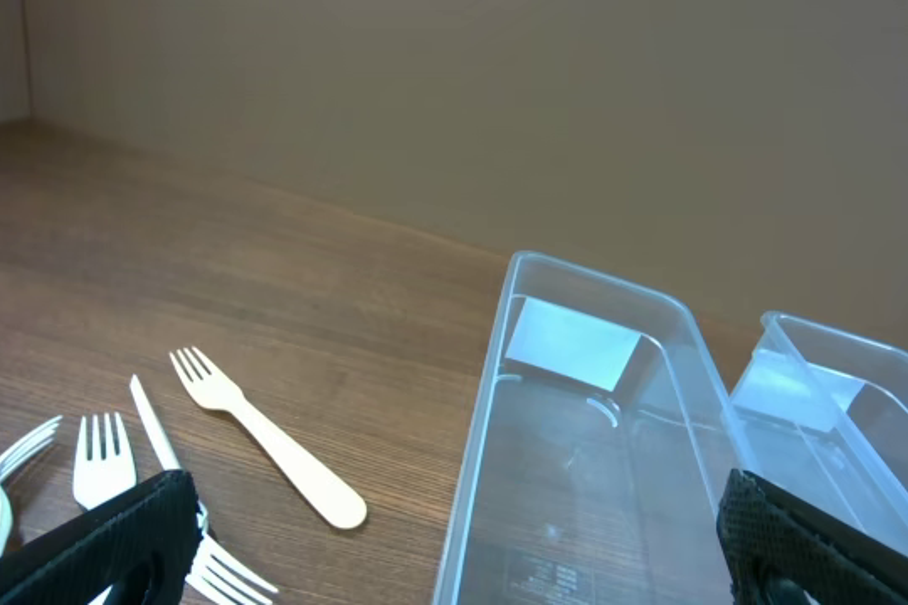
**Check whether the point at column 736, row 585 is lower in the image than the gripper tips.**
Yes.

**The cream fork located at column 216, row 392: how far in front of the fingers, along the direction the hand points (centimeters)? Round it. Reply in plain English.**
Along where the gripper points, the separation between its tips and the cream fork located at column 216, row 392 is 20 centimeters.

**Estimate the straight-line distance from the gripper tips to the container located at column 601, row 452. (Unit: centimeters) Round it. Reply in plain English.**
The distance separating the container located at column 601, row 452 from the fingertips is 31 centimeters.

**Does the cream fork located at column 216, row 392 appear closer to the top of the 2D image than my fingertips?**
Yes.

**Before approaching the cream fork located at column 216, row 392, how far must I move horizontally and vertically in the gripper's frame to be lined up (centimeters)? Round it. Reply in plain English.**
To center the cream fork located at column 216, row 392 on the tool axis, the gripper moves 15 centimeters to the left and 12 centimeters down.

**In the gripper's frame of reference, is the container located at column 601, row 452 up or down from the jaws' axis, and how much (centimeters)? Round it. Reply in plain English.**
In the gripper's frame, the vertical correction needed to align with the container located at column 601, row 452 is 19 centimeters down.

